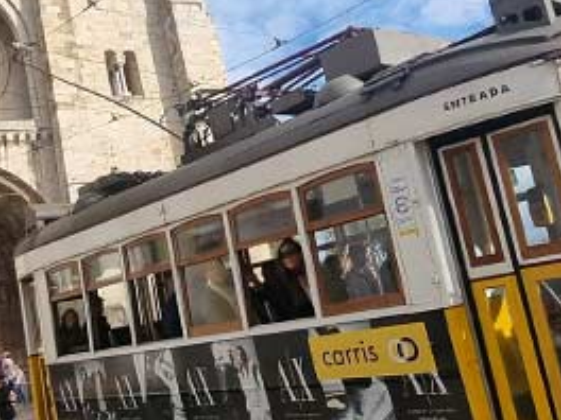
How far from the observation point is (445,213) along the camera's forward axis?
4794mm

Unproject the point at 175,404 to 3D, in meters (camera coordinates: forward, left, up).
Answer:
(6.54, 0.88, -1.59)

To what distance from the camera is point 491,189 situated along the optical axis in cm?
465

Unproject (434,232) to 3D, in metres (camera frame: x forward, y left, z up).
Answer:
(4.74, -0.87, -0.12)

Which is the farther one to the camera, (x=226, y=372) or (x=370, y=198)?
(x=226, y=372)

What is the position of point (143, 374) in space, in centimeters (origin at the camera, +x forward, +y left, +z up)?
(682, 119, -142)

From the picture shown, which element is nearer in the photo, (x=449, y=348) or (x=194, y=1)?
(x=449, y=348)

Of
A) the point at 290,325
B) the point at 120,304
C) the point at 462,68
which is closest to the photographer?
the point at 462,68

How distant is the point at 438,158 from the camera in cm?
482

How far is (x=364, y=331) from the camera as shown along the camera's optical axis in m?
5.11

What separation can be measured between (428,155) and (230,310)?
1.99m

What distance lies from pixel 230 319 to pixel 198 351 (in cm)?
47

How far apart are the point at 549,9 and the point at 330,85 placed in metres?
1.71

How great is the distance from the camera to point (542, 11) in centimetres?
505

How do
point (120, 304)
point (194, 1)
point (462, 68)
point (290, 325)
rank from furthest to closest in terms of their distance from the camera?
point (194, 1) → point (120, 304) → point (290, 325) → point (462, 68)

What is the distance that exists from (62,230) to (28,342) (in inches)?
67.6

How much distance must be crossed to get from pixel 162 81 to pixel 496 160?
1924 centimetres

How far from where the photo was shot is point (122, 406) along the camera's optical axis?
7154 mm

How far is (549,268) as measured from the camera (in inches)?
178

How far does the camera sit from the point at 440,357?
4.77m

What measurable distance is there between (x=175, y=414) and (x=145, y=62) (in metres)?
17.6

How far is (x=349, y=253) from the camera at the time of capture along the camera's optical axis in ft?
17.1

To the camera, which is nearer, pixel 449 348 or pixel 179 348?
pixel 449 348
